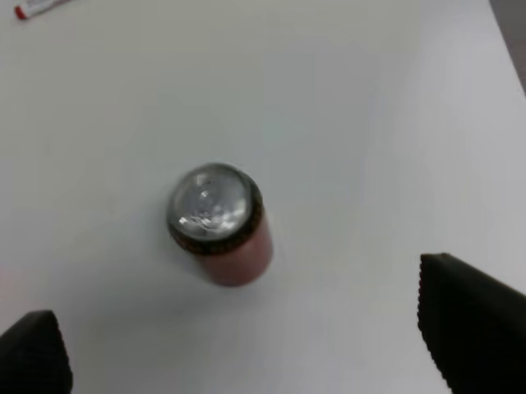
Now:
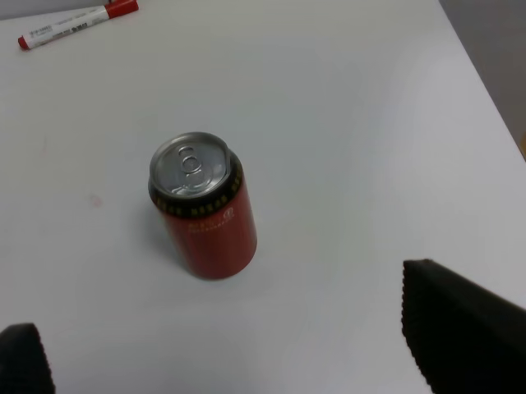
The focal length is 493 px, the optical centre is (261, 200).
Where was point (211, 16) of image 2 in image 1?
out of view
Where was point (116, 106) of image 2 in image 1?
[123, 94]
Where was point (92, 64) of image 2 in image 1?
[95, 39]
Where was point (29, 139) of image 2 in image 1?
[36, 132]
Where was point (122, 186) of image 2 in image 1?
[135, 192]
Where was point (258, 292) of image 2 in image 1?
[274, 317]
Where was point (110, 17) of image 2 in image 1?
out of view
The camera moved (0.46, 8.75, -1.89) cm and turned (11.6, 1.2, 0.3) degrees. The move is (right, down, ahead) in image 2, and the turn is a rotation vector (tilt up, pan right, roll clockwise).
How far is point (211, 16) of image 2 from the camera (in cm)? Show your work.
Same point in image 1: out of view, so can't triangulate
Estimated depth ≈ 56.3 cm
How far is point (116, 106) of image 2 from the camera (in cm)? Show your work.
Same point in image 1: (123, 94)
Lens distortion: small
Corrected for the turn = (123, 94) rotated by (-11.6, -1.2, -0.3) degrees = (115, 196)
Shift in y = 196 - 106 = 90 px
Pixels from centre = 196 - 200 = -4 px
Depth = (focal length · move down - pixels from centre · move ahead) / shift = (493 · 8.75 - (-4) · (-1.89)) / 90 = (4313.75 - 7.56) / 90 = 4306.19 / 90 = 47.8 cm
